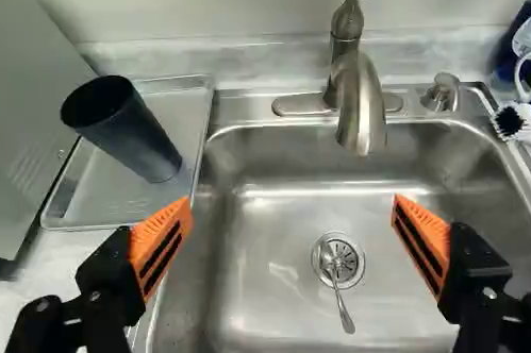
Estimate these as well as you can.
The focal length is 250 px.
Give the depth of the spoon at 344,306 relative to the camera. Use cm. around 49.8cm
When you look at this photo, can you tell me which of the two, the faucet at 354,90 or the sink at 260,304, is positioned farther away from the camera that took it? the sink
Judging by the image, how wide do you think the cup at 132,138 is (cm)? around 7.7cm
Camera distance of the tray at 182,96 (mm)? around 551mm
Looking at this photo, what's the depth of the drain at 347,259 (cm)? around 54.9cm
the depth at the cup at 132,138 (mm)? around 332mm
